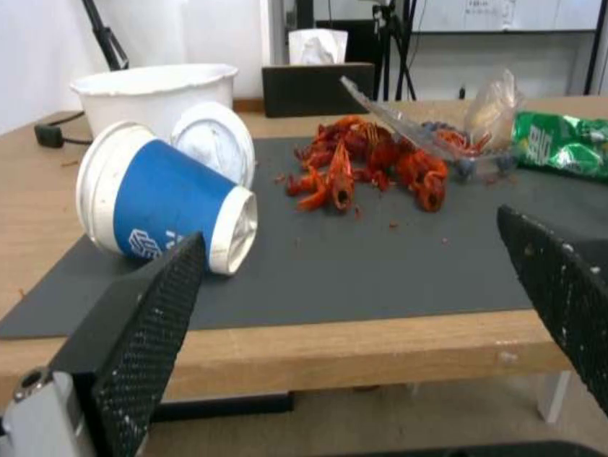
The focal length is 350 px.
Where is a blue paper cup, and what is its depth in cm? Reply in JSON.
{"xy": [145, 195], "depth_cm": 27.3}
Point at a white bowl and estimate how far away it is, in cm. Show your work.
Location: (149, 96)
Edges: (85, 111), (231, 96)
Size in the image = √((231 - 85)² + (111 - 96)²) = 147 px
True size ≈ 18.5 cm
Distance = focal length × true size / size in the image = 350 × 18.5 / 147 = 44.0 cm
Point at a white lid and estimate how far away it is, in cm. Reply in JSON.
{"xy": [210, 134], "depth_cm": 34.2}
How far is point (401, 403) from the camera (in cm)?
114.0
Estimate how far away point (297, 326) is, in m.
0.244
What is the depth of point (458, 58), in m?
2.748
